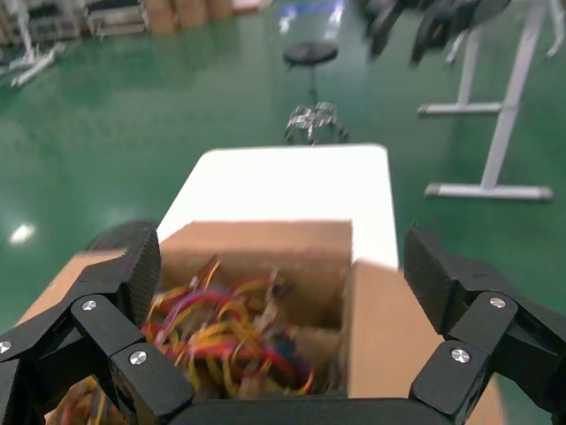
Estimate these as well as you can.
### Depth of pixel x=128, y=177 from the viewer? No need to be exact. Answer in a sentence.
It's roughly 2.3 m from the lens.

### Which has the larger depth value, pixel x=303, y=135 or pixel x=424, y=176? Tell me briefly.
Pixel x=303, y=135, I'd say.

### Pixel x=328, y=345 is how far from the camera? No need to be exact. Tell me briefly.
0.4 m from the camera.

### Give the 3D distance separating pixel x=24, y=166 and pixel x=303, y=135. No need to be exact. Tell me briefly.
1.9 m

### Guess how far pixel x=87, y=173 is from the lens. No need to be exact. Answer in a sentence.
Its depth is about 2.3 m.

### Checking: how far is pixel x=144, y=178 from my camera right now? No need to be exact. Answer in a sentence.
Its depth is about 2.2 m.

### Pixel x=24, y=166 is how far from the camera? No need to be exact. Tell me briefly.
About 2.4 m.

